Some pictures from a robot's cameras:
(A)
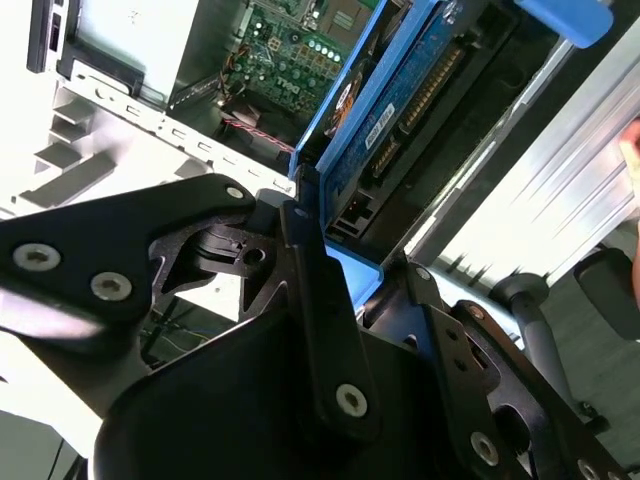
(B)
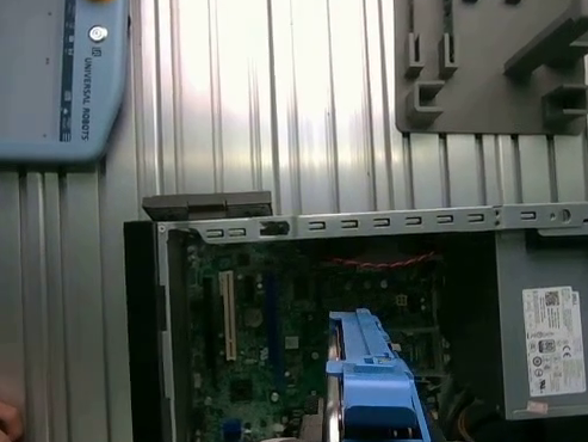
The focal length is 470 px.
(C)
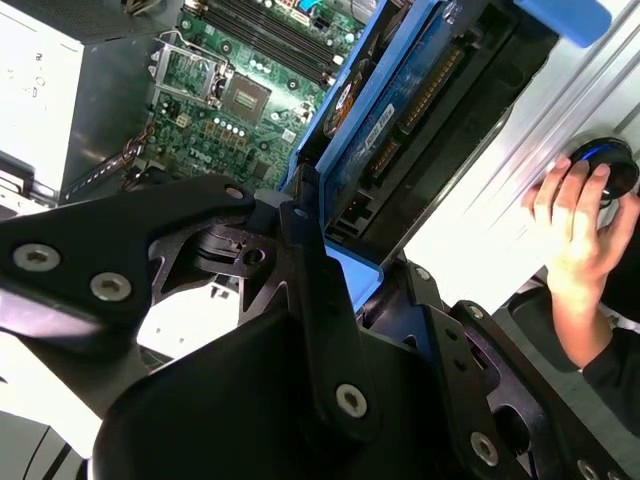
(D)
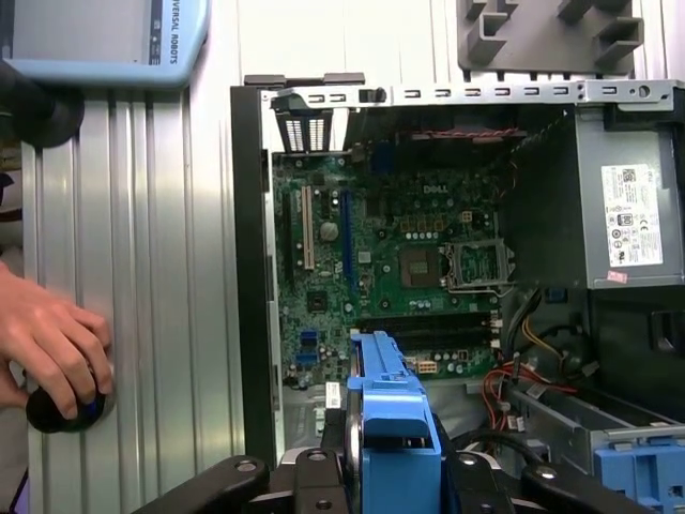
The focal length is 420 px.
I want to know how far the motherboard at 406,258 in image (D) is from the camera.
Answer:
45.3 cm
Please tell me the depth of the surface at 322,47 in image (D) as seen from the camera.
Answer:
47.7 cm
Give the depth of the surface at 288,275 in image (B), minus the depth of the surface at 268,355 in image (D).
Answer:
18.6 cm
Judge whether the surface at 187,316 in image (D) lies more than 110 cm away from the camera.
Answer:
no
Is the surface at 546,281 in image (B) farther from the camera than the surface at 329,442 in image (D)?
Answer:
yes
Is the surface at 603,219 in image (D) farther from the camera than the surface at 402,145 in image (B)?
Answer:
no
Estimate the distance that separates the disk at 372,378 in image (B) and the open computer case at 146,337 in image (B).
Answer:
22.8 cm
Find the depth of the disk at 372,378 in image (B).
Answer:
12.7 cm
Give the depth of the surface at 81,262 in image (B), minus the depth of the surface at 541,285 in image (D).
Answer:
10.9 cm
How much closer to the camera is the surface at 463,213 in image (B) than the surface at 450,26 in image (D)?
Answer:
16.6 cm
